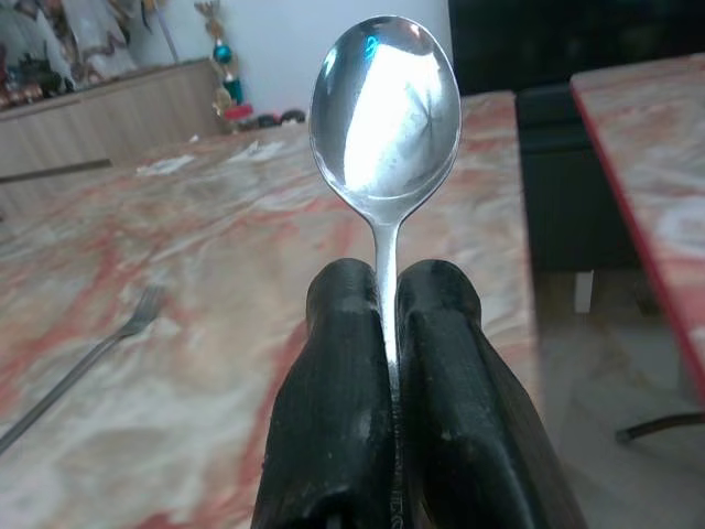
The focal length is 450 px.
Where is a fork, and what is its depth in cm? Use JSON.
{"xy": [150, 303], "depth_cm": 39.9}
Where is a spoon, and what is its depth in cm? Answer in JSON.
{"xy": [386, 104], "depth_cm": 11.9}
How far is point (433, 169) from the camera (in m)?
0.117
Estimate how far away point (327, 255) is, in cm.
41.1
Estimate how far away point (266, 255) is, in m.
0.439
